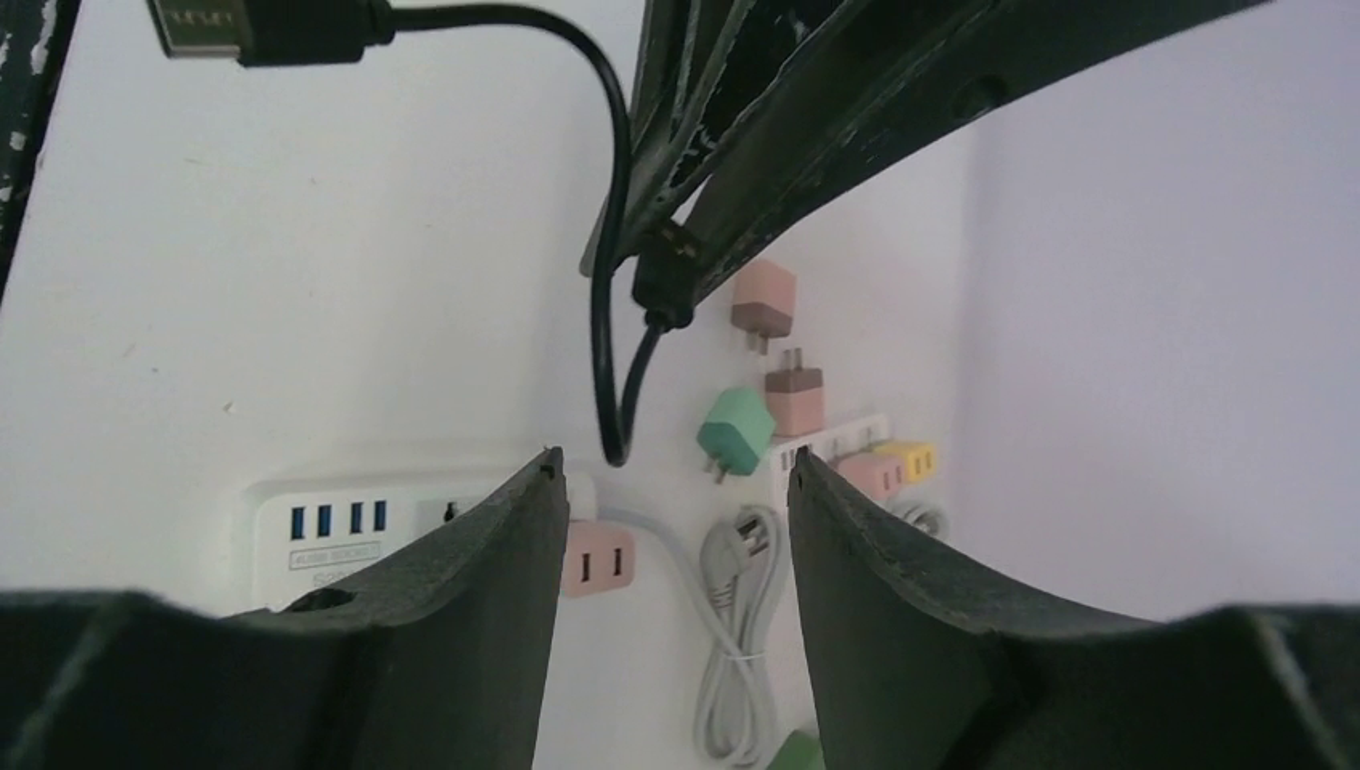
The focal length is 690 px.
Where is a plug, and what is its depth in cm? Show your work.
Position in the image: (738, 424)
Edges: (716, 469), (758, 393)
Apparent span = sqrt((758 - 716)^2 + (469 - 393)^2) = 87 px
Real span ≈ 5.8 cm
Depth = focal length * real span / apparent span = 690 * 5.8 / 87 = 46.0 cm
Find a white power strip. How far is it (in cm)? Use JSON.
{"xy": [337, 522], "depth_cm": 27.4}
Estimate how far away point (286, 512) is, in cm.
26.2
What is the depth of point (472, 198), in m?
0.346
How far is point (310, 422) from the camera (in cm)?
29.4
